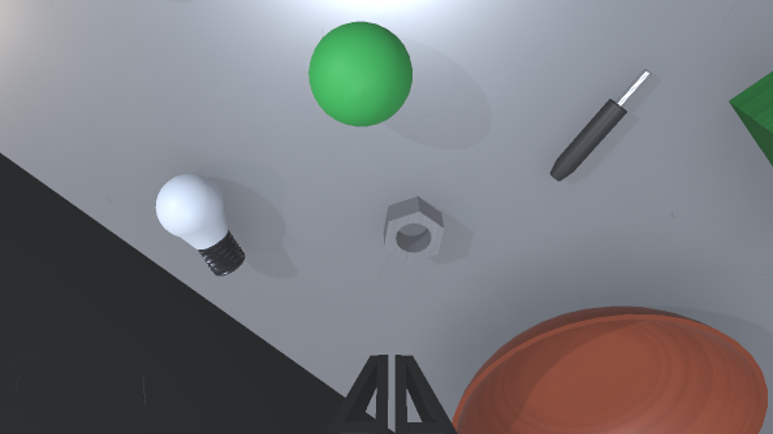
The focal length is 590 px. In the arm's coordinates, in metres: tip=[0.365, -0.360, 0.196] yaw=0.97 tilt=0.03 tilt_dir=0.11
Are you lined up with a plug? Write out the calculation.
Plug: pixel (596, 130)
Going straight down, the gripper lands at: (384, 88)
Gap right in the picture: about 0.091 m
Gap up in the picture: about -0.030 m
Picture right, in the arm's axes = (cos(yaw), sin(yaw)) = (cos(0.97), sin(0.97)) = (0.565, 0.825)
Picture up, in the arm's axes = (-sin(yaw), cos(yaw)) = (-0.825, 0.565)
Move = gap right * picture right + gap up * picture up = 0.091 * (0.565, 0.825) + (-0.030) * (-0.825, 0.565) = (0.076, 0.058) m
Target = tip + move = (0.365, -0.360) + (0.076, 0.058) = (0.441, -0.302) m
Length of the move = sqrt(0.076^2 + 0.058^2) = 0.096 m
Lined up (within 0.02 m)? 0.096 >= 0.02, so no
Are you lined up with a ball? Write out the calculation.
Ball: pixel (361, 74)
Going straight down, the gripper lands at: (384, 88)
Gap right in the picture: about -0.008 m
Gap up in the picture: about 0.005 m
Picture right, in the arm's axes = (cos(yaw), sin(yaw)) = (cos(0.97), sin(0.97)) = (0.565, 0.825)
Picture up, in the arm's axes = (-sin(yaw), cos(yaw)) = (-0.825, 0.565)
Move = gap right * picture right + gap up * picture up = -0.008 * (0.565, 0.825) + 0.005 * (-0.825, 0.565) = (-0.009, -0.004) m
Target = tip + move = (0.365, -0.360) + (-0.009, -0.004) = (0.356, -0.364) m
Length of the move = sqrt((-0.009)^2 + (-0.004)^2) = 0.010 m
Lined up (within 0.02 m)? 0.010 < 0.02, so yes
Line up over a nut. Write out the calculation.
Nut: pixel (413, 243)
Going straight down, the gripper lands at: (384, 88)
Gap right in the picture: about 0.014 m
Gap up in the picture: about -0.091 m
Picture right, in the arm's axes = (cos(yaw), sin(yaw)) = (cos(0.97), sin(0.97)) = (0.565, 0.825)
Picture up, in the arm's axes = (-sin(yaw), cos(yaw)) = (-0.825, 0.565)
Move = gap right * picture right + gap up * picture up = 0.014 * (0.565, 0.825) + (-0.091) * (-0.825, 0.565) = (0.083, -0.040) m
Target = tip + move = (0.365, -0.360) + (0.083, -0.040) = (0.448, -0.400) m
Length of the move = sqrt(0.083^2 + (-0.040)^2) = 0.092 m
Lined up to begin with (within 0.02 m)? 0.092 >= 0.02, so no
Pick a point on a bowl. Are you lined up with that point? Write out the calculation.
Bowl: pixel (613, 404)
Going straight down, the gripper lands at: (384, 88)
Gap right in the picture: about 0.134 m
Gap up in the picture: about -0.208 m
Picture right, in the arm's axes = (cos(yaw), sin(yaw)) = (cos(0.97), sin(0.97)) = (0.565, 0.825)
Picture up, in the arm's axes = (-sin(yaw), cos(yaw)) = (-0.825, 0.565)
Move = gap right * picture right + gap up * picture up = 0.134 * (0.565, 0.825) + (-0.208) * (-0.825, 0.565) = (0.247, -0.007) m
Target = tip + move = (0.365, -0.360) + (0.247, -0.007) = (0.612, -0.367) m
Length of the move = sqrt(0.247^2 + (-0.007)^2) = 0.247 m
Lined up (within 0.02 m)? 0.247 >= 0.02, so no
